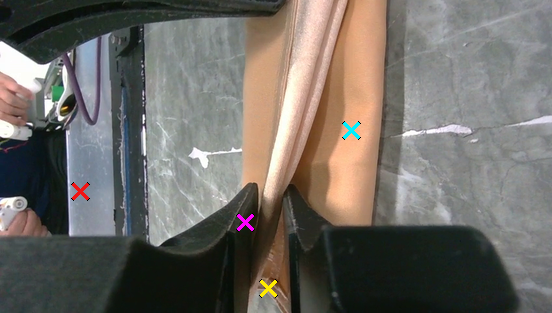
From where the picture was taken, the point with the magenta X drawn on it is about 11 centimetres away.
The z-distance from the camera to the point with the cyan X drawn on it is 12 centimetres.
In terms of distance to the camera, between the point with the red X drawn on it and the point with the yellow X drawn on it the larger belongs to the point with the red X drawn on it.
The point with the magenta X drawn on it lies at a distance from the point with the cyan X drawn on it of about 6 centimetres.
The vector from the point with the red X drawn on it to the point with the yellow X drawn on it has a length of 60 centimetres.
